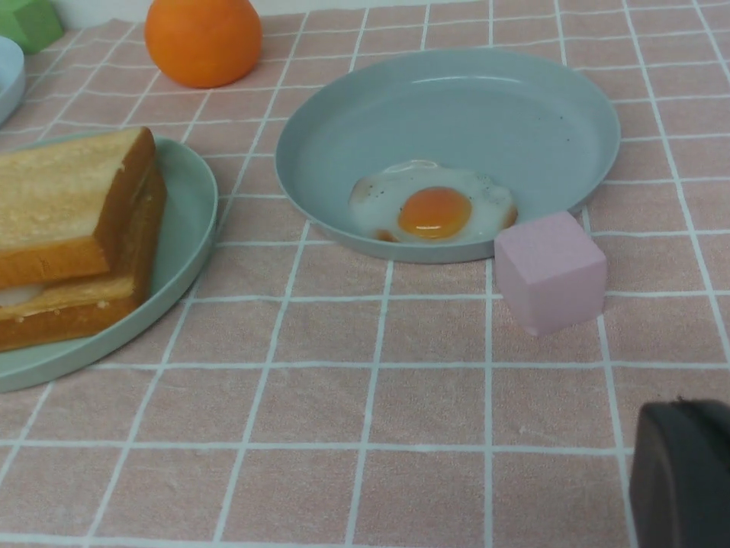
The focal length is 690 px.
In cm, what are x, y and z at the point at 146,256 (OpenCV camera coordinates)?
(-10.5, -0.8, 34.1)

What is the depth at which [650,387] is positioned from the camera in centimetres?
26.2

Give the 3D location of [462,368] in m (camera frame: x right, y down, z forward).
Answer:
(0.040, 0.039, 0.284)

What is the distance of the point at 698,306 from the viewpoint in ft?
0.94

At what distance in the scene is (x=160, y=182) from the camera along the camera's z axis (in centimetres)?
39.0

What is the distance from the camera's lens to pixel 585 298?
28.0 cm

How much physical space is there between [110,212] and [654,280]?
9.63 inches

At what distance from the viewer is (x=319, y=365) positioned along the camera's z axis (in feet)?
0.97

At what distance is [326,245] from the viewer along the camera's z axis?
0.35 meters

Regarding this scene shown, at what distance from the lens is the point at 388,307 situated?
0.32 meters

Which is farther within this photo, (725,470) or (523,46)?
(523,46)

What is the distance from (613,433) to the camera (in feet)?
0.82

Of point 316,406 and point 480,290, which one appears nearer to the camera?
point 316,406

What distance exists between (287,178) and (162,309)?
0.338ft

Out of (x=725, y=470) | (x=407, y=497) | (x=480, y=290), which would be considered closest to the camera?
(x=725, y=470)

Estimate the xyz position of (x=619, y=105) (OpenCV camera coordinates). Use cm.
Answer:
(15.0, -10.0, 40.4)

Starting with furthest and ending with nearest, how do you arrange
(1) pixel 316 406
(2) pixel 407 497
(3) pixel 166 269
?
(3) pixel 166 269 → (1) pixel 316 406 → (2) pixel 407 497

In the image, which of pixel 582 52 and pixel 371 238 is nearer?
pixel 371 238

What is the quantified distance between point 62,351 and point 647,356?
24.3cm

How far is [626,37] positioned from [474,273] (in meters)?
0.24

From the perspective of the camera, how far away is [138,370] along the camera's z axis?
31.1cm

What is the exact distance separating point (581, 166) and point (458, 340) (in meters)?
0.13
